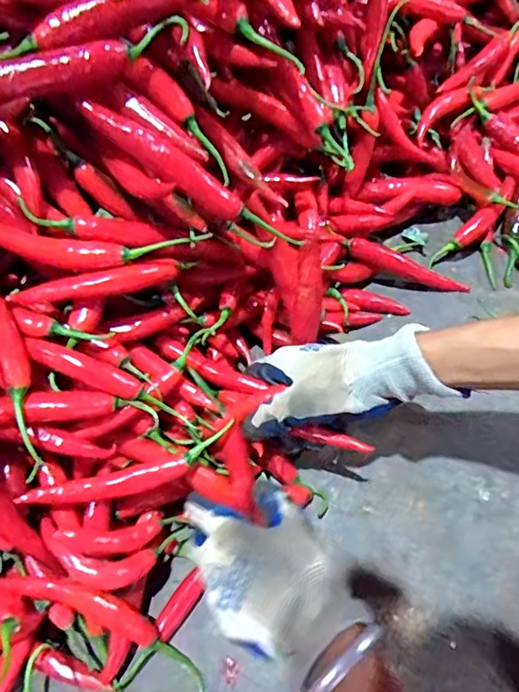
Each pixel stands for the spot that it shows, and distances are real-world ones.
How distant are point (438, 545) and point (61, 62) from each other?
1.448 feet

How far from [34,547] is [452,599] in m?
0.32

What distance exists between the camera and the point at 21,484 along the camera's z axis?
0.37 m

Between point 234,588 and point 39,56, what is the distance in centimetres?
34.5

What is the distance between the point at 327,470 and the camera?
0.44 metres

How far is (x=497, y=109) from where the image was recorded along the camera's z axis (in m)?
0.54

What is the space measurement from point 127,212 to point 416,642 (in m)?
0.39

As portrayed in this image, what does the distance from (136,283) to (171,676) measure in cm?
29.5

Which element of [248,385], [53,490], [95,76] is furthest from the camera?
[248,385]

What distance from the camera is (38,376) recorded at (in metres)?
0.35

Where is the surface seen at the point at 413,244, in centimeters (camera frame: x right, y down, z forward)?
(15.7, -10.4, 51.6)

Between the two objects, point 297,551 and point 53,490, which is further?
point 53,490

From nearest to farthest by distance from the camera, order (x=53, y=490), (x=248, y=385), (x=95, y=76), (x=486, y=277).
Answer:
(x=95, y=76) < (x=53, y=490) < (x=248, y=385) < (x=486, y=277)

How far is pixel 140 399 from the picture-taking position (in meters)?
0.35

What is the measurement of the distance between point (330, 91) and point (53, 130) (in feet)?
0.76

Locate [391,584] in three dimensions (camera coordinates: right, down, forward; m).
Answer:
(0.106, 0.191, 0.403)

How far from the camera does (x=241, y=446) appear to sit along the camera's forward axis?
1.286 feet

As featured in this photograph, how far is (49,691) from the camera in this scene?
38.9 centimetres

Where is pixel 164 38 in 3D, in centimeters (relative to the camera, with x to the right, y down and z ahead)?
(-6.3, -20.2, 33.1)

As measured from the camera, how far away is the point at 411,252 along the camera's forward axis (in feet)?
1.69

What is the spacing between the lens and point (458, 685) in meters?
0.38

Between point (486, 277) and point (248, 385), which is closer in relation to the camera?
point (248, 385)

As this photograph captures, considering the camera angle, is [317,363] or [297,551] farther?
[317,363]
